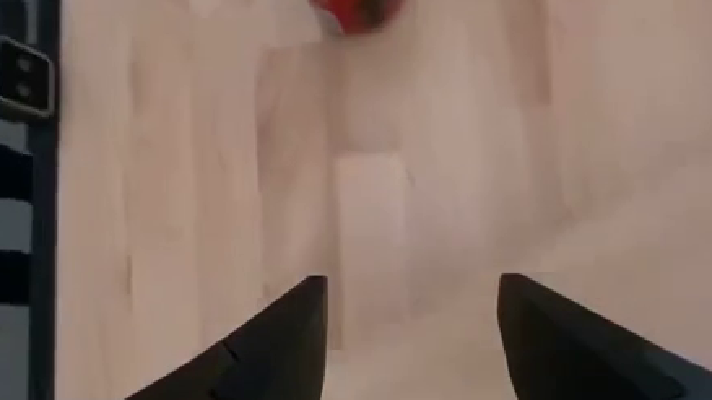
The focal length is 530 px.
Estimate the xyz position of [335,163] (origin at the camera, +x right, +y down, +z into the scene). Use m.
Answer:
(-0.013, -0.023, 0.334)

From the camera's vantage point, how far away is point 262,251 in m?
0.337

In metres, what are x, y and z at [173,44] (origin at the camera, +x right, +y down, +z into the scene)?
(-0.126, -0.107, 0.368)

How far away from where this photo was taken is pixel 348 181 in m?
0.331

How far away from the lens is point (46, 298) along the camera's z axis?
1.187ft

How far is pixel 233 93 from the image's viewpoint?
355 mm

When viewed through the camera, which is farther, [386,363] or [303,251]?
[303,251]

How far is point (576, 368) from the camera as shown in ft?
0.244

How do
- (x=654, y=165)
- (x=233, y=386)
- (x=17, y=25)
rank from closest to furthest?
1. (x=233, y=386)
2. (x=654, y=165)
3. (x=17, y=25)

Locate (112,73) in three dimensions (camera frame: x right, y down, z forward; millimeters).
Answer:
(-171, -89, 374)

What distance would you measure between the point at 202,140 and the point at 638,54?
0.277m

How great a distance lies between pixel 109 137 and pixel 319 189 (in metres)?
0.156

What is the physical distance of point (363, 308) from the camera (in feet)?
1.047

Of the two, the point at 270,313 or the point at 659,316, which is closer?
the point at 270,313

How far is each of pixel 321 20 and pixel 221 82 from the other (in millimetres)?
79

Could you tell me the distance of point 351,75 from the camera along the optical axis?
0.340 meters

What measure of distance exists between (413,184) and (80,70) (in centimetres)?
25.3

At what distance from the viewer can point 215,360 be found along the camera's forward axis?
6.9 cm

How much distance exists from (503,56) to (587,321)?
0.270m

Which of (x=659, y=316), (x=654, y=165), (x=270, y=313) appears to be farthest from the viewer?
(x=654, y=165)

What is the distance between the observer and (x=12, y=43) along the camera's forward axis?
346 mm

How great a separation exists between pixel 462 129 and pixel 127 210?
0.228m
